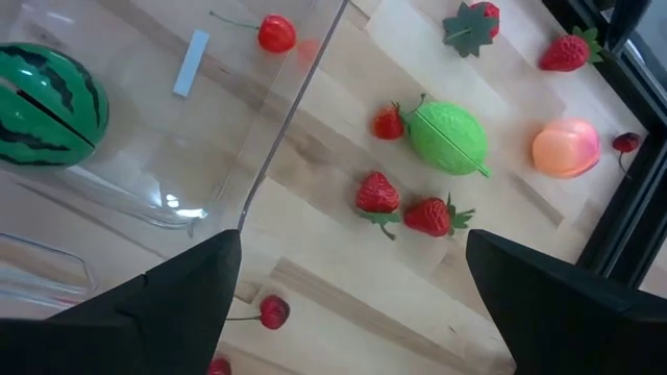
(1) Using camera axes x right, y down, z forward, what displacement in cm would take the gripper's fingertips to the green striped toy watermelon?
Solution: [-14.0, -5.8, 4.8]
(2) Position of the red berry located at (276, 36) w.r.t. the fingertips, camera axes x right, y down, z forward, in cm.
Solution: [-4.7, -11.7, 11.3]
